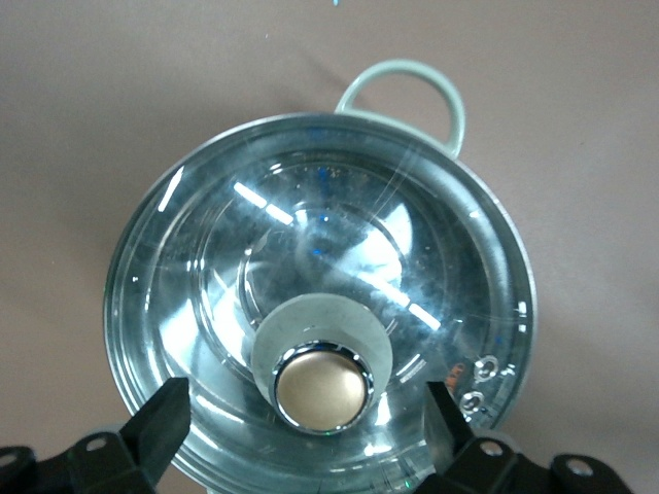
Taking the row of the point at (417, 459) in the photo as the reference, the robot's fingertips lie above it.
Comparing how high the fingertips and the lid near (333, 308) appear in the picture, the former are lower.
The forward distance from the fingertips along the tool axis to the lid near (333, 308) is 15 mm.
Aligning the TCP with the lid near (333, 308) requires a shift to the right.
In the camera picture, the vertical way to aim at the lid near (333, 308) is up.
